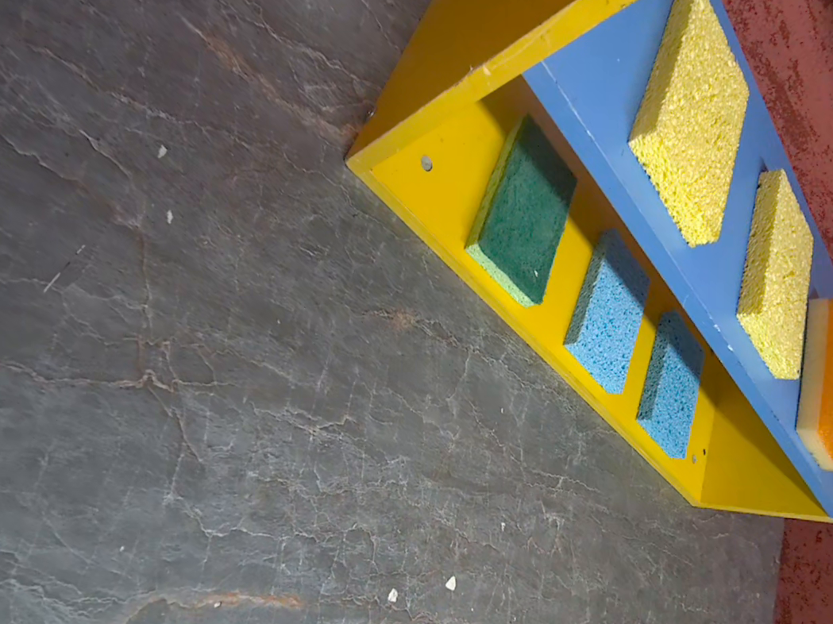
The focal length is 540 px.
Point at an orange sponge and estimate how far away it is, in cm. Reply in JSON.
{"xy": [827, 396], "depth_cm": 41.5}
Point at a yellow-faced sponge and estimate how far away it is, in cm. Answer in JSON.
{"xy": [779, 261], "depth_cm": 36.3}
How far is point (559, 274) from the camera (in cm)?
44.5
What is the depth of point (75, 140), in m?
0.235
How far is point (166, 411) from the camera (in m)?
0.253
